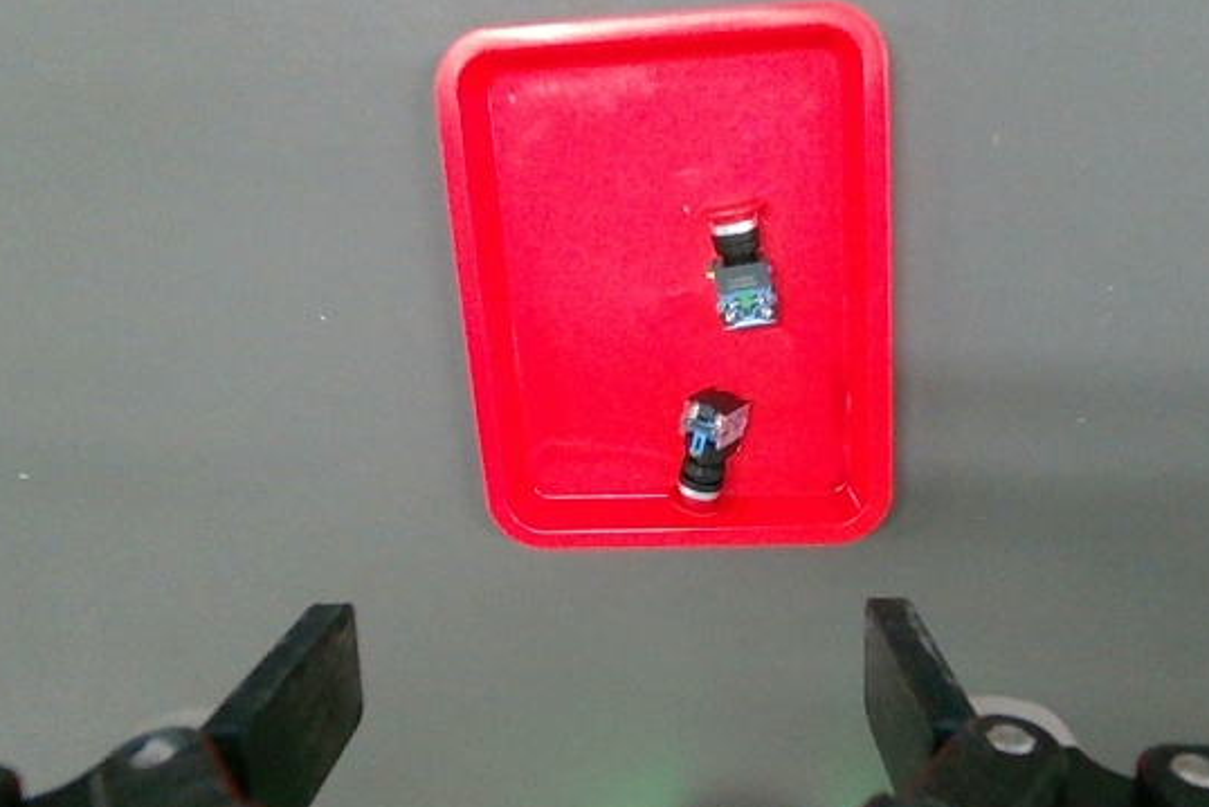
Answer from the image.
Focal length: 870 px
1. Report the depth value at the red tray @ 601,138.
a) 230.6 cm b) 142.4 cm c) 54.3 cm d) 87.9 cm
c
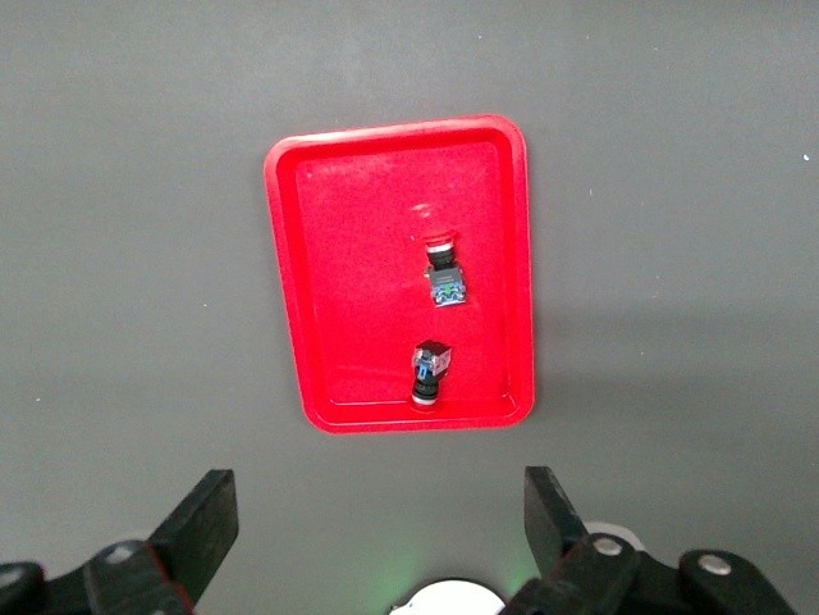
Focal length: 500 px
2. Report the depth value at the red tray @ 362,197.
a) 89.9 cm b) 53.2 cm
b
